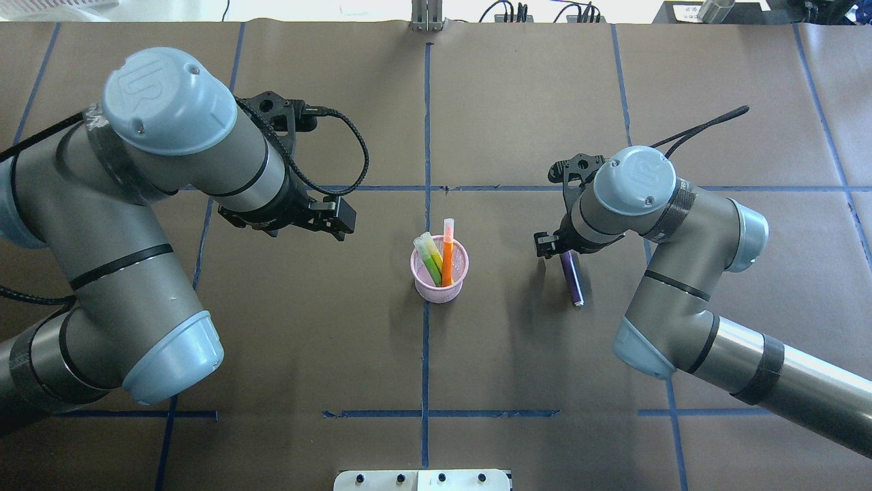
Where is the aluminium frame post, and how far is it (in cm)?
(426, 15), 99.2 cm
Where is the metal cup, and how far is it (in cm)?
(712, 11), 107.6 cm
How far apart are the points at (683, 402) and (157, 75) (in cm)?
82.0
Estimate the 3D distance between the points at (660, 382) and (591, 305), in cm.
16.1
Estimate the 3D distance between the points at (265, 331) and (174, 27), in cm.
71.3
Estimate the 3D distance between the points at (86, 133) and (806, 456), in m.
1.000
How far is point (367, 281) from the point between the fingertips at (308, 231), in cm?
22.0
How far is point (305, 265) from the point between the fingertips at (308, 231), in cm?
22.5
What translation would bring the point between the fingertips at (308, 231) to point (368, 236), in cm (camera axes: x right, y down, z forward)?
4.8, 0.3, 22.5
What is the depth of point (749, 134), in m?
0.943
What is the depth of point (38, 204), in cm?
34.1
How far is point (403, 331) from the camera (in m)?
0.801
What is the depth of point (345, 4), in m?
1.187
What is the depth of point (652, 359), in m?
0.537
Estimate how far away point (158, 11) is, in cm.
117.8
